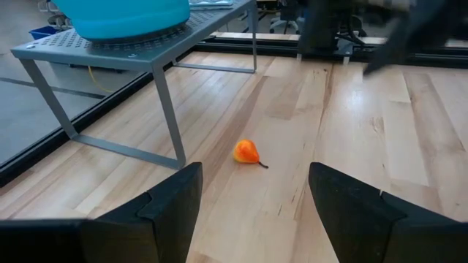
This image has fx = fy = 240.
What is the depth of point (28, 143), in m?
1.861
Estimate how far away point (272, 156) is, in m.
0.330
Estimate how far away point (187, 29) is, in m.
0.306
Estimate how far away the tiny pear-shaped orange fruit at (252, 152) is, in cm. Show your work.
True span ≈ 2.7 cm
Edge pixels: (250, 163), (254, 143)
Span in pixels = sqrt((254 - 250)^2 + (163 - 143)^2) = 20 px
Depth = focal length * true span / span in pixels = 240 * 2.7 / 20 = 32.4 cm
